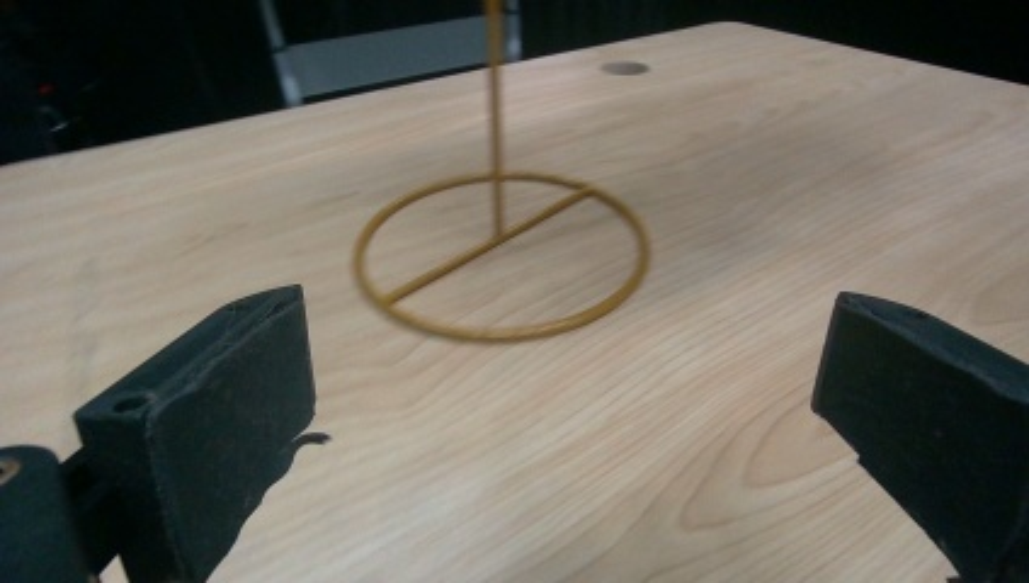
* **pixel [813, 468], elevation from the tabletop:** 0 millimeters
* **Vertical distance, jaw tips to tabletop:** 85 millimeters
